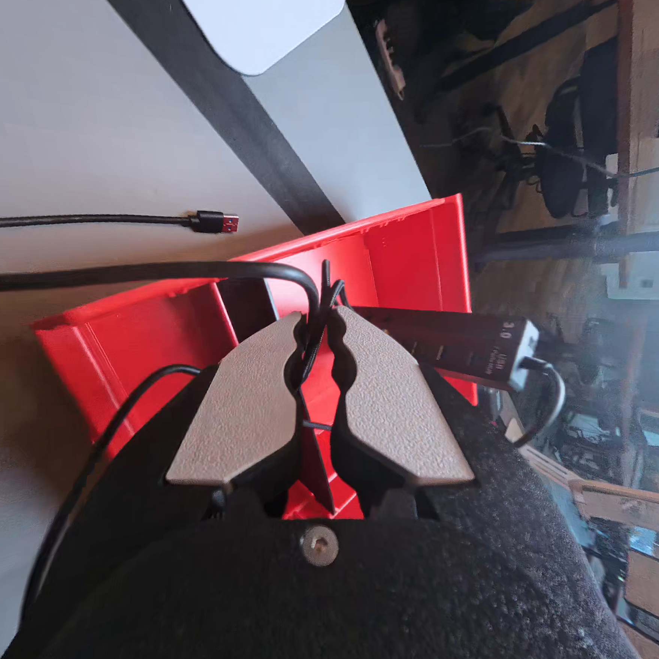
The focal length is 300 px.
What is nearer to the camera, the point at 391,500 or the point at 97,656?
the point at 97,656

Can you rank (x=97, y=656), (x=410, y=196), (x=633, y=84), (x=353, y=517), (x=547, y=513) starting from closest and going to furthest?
(x=97, y=656)
(x=547, y=513)
(x=353, y=517)
(x=410, y=196)
(x=633, y=84)

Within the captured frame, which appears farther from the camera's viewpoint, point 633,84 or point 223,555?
point 633,84

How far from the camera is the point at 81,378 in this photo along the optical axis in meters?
0.14

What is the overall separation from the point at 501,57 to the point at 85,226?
6.024 feet

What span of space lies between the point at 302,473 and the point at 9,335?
211 mm

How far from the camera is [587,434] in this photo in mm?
3945

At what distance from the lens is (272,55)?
9.39 inches

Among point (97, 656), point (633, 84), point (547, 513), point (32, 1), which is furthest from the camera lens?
point (633, 84)

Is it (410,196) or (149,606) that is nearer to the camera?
(149,606)

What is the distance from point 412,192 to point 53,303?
1.221ft

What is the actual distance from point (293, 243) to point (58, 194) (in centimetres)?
14.0

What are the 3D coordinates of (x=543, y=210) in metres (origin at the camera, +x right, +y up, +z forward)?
(1.873, 1.044, 2.740)

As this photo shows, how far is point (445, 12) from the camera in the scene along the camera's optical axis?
1431mm

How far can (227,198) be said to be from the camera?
23.2 cm

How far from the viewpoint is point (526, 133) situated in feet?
7.72

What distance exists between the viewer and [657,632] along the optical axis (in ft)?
4.83

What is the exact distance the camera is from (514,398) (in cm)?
292.7

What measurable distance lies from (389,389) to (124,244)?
19.6 cm

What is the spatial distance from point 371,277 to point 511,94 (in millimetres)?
2618

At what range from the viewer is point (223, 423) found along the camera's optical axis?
2.93 inches

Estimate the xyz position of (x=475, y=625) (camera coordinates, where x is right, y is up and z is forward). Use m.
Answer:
(0.020, -0.041, 0.041)

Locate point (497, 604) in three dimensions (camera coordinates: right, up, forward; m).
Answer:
(0.024, -0.039, 0.043)
